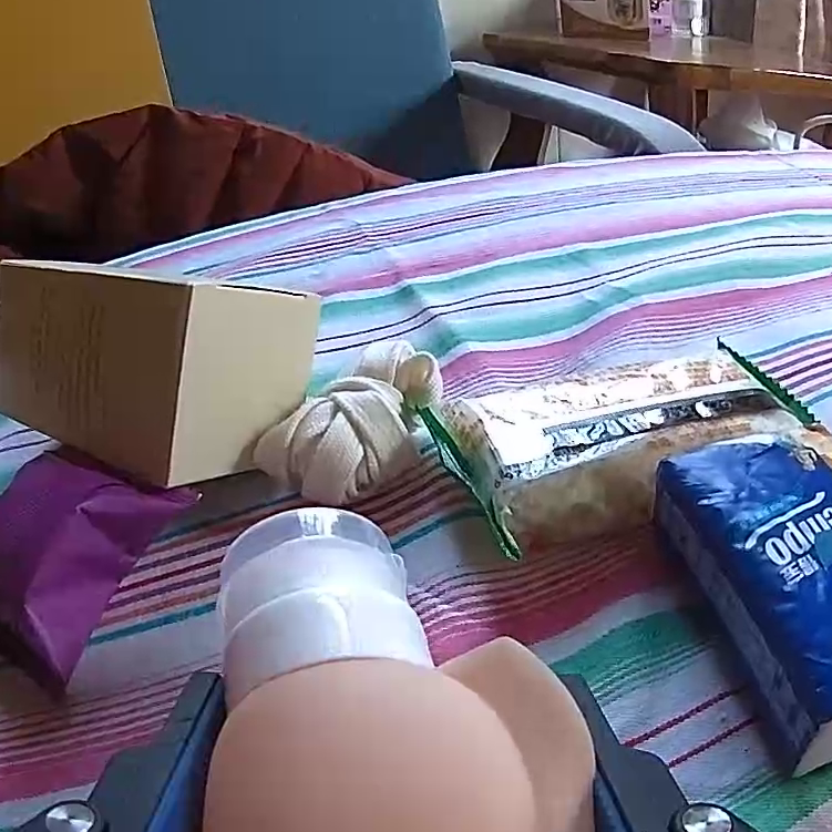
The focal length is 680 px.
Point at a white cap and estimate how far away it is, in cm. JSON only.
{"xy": [319, 583], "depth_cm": 11.1}
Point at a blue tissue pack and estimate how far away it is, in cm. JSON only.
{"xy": [823, 594], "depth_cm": 10.6}
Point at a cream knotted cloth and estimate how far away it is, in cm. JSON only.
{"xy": [352, 428], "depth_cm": 17.0}
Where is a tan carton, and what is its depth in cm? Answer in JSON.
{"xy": [158, 372], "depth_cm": 15.1}
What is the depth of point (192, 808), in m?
0.090
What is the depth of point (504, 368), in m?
0.218
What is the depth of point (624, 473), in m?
0.149
